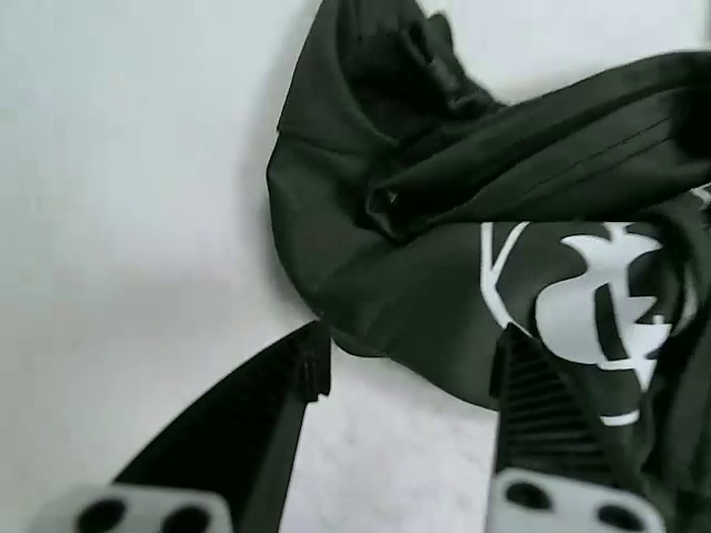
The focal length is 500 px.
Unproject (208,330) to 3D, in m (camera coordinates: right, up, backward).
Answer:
(-0.071, -0.031, -0.243)

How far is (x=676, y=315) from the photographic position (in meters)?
0.177

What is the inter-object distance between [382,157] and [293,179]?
4.0 cm

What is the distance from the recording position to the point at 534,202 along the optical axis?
0.630 ft

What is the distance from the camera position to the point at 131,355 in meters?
0.246

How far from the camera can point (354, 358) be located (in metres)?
0.234

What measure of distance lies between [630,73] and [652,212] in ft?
0.167

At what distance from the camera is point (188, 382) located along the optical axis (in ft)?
0.796

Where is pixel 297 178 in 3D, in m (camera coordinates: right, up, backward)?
(-0.025, 0.038, -0.220)

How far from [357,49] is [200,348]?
15.5 cm

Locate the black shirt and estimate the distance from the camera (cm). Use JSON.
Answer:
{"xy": [444, 279], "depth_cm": 19.3}

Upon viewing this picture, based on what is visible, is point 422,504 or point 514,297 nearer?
point 514,297

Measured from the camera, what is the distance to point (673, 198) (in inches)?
7.11

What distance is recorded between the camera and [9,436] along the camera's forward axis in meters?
0.250

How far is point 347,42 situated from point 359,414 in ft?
0.548

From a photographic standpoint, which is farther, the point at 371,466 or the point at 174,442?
the point at 371,466

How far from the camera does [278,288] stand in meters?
0.240

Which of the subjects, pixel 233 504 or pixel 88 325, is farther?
pixel 88 325
